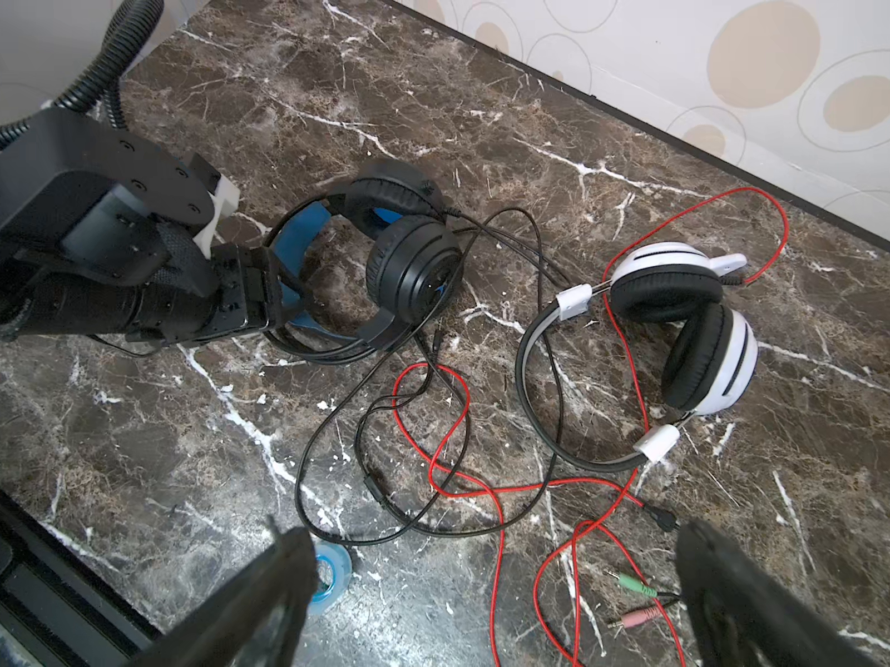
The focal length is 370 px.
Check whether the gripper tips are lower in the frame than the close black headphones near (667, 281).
yes
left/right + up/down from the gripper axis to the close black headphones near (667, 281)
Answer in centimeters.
15.3 centimeters to the right, 2.6 centimeters down
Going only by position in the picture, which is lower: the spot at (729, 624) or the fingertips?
the spot at (729, 624)
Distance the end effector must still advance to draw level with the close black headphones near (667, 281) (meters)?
approximately 0.248 meters
